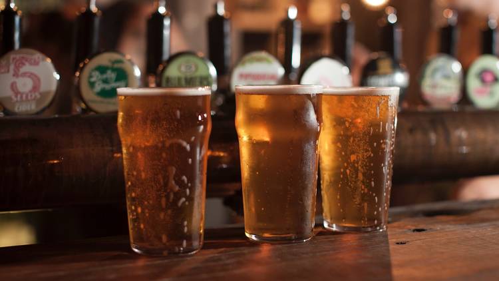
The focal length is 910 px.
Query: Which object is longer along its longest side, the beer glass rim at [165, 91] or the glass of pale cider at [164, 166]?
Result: glass of pale cider
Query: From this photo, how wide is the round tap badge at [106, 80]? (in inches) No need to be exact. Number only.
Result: 3
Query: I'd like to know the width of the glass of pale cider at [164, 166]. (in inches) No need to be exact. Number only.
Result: 3
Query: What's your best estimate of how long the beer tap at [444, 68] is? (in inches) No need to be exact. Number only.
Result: 6
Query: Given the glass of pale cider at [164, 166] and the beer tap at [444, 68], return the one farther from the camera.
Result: beer tap
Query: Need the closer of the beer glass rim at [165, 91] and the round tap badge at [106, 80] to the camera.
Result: beer glass rim
